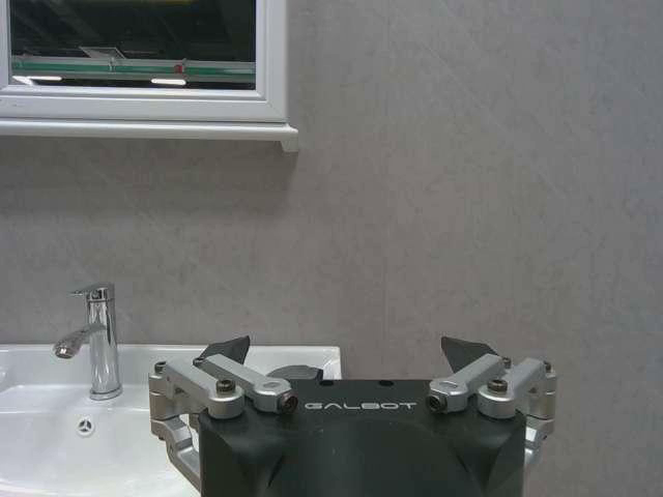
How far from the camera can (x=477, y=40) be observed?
2.470ft

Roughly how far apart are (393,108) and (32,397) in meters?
0.808

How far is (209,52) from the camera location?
0.660 metres

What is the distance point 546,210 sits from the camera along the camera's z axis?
0.770m

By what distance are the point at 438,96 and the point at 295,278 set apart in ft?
1.420

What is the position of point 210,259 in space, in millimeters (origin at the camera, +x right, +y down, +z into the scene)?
(-213, 16, 750)

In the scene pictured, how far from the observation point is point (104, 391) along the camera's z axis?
67.1 centimetres

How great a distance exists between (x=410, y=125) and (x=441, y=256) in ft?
0.828

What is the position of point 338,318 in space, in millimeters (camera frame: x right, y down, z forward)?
(24, 128, 766)

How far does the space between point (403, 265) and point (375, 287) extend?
67 millimetres

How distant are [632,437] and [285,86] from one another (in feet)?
3.069

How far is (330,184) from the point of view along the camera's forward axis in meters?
0.753

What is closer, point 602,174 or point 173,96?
point 173,96

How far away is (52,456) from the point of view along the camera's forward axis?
61.6cm

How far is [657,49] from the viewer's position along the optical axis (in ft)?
2.513

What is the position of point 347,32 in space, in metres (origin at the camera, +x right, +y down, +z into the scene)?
(0.041, -0.404, 0.742)

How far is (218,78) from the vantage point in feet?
2.170

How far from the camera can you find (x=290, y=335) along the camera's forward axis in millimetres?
763

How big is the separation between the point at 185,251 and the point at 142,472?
1.197ft
